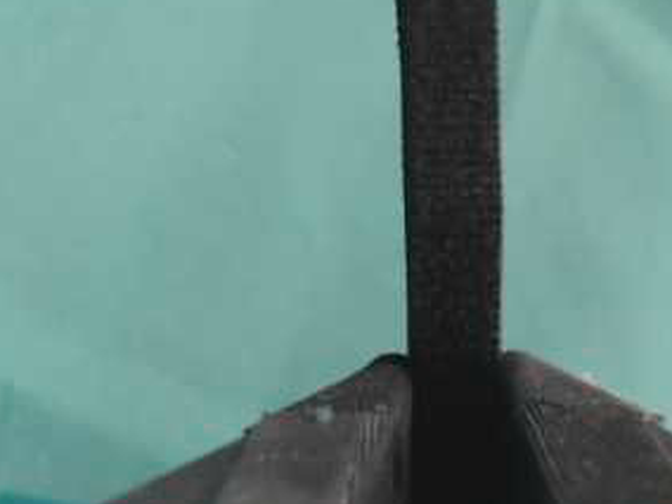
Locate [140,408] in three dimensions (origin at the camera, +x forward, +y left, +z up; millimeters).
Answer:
(355, 46, -37)

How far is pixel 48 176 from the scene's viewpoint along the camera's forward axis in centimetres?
37.1

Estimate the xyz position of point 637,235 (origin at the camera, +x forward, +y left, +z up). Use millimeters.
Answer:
(447, -90, 5)

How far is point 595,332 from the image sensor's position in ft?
1.371

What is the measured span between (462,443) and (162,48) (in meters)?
0.273

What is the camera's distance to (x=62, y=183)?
37.2cm

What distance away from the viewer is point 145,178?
382 millimetres

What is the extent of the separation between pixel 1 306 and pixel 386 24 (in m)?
0.150

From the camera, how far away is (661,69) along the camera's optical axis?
488 millimetres

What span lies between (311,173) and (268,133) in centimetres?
1.5

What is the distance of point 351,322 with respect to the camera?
0.390m

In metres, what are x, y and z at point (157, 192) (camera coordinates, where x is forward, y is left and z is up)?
(0.382, 0.045, 0.015)

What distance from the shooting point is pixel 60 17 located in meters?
0.390

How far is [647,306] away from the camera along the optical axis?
434mm

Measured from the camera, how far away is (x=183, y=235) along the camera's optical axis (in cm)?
38.0

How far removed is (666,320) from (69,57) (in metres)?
0.184

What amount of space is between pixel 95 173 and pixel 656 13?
0.699ft

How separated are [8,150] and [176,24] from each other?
0.062 m
